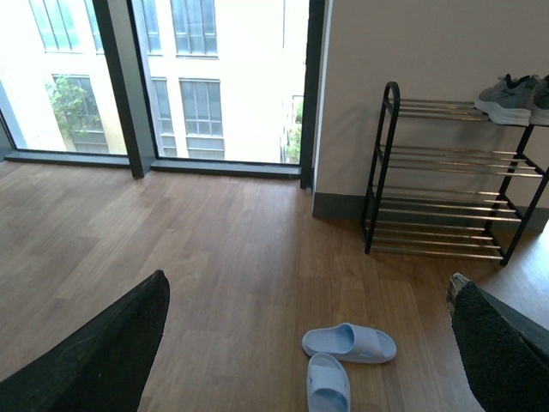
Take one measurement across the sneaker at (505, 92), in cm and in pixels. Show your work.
Actual size ≈ 13.8 cm
Edges: (499, 124), (510, 74)
Size in pixels = √((510 − 499)² + (124 − 74)²) = 51 px
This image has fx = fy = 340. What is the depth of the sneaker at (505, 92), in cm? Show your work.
Distance from the camera = focal length × actual size / size in pixels = 340 × 13.8 / 51 = 92.0 cm
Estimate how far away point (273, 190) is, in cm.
145.7
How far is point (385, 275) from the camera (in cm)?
101.5
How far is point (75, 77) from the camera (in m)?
1.723
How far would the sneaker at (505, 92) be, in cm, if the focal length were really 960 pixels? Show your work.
Distance from the camera = focal length × actual size / size in pixels = 960 × 13.8 / 51 = 259.8 cm
